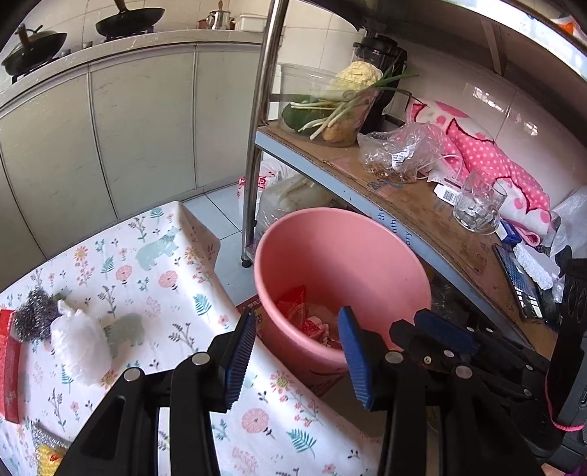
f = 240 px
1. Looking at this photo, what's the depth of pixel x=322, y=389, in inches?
14.6
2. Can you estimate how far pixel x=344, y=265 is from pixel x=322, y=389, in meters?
0.233
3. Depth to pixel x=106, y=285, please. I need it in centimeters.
20.9
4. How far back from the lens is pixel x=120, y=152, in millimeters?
679
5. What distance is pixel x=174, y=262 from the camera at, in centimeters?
24.7
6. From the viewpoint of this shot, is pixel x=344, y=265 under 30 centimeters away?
No
